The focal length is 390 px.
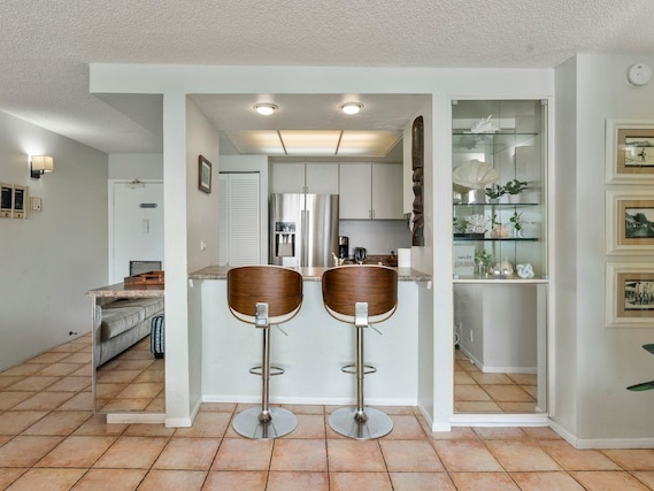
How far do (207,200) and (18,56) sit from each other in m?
1.38

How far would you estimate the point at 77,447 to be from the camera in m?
2.19

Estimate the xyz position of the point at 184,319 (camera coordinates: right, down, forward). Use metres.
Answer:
(-0.91, 0.47, 2.46)

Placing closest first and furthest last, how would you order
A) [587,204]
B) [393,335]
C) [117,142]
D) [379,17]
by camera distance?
[379,17] < [587,204] < [393,335] < [117,142]

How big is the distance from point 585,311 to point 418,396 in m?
1.18

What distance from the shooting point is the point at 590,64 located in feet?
7.53

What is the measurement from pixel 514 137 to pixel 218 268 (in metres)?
2.25

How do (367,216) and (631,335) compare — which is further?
(367,216)

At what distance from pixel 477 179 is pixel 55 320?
4270 millimetres

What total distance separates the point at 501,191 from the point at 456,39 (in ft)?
3.31

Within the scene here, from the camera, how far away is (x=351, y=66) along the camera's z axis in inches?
95.7

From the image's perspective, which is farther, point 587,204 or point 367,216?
point 367,216

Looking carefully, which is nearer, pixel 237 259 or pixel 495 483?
pixel 495 483

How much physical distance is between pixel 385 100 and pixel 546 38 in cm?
92

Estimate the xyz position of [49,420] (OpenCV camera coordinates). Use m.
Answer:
(-1.82, 1.14, 2.50)

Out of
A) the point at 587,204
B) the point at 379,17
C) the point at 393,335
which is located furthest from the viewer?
the point at 393,335

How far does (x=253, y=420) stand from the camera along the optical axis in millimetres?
2515

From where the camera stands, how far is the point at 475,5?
1.82 m

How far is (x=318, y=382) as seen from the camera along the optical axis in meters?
2.81

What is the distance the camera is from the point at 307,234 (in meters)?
4.83

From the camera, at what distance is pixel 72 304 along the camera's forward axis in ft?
14.2

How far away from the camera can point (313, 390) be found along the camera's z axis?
111 inches

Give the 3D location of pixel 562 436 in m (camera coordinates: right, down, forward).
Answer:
(1.43, 1.16, 2.43)
